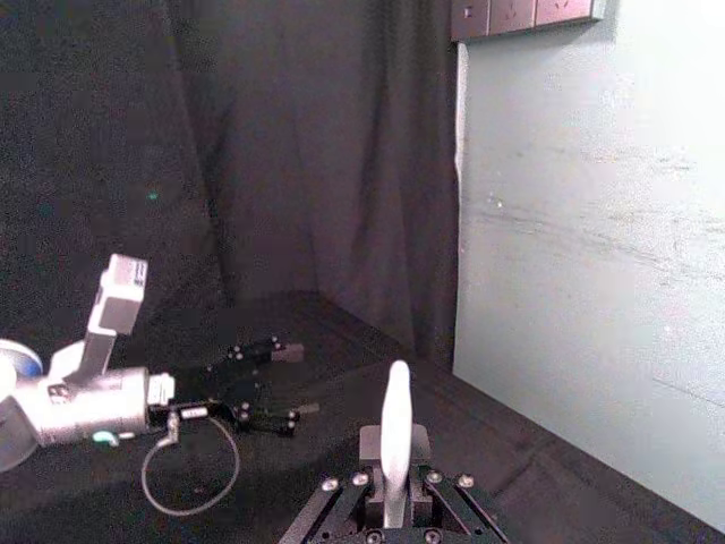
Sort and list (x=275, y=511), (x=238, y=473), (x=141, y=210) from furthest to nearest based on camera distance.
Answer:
(x=141, y=210) > (x=238, y=473) > (x=275, y=511)

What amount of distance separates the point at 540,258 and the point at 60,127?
0.84 m

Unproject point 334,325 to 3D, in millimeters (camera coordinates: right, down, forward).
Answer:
(-50, 97, 823)

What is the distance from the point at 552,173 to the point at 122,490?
77.8 centimetres

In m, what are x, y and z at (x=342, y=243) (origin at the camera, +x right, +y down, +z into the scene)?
(-0.041, -0.065, 0.962)

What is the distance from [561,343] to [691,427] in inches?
9.06

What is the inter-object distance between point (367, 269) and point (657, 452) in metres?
0.62

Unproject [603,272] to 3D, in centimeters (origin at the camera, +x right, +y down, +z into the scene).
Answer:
(40.5, -0.1, 74.5)

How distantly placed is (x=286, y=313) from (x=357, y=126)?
0.39 metres

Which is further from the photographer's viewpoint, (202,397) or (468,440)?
(468,440)

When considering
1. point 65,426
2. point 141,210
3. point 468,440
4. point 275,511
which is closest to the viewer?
point 65,426

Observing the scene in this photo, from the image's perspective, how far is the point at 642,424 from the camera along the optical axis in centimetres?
74.8

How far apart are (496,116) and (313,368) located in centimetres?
57.5

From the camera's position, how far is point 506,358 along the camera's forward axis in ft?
3.14

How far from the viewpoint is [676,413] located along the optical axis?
0.70 metres

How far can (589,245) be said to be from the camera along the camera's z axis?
752 millimetres

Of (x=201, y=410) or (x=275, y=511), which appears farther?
(x=275, y=511)

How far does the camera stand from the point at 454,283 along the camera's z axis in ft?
3.24

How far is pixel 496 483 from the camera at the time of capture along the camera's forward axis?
1.503 feet

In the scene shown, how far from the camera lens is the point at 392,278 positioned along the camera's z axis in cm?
100.7

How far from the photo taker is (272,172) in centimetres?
86.1

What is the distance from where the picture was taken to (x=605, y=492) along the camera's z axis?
17.35 inches

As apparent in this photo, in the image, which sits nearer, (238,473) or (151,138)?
(238,473)
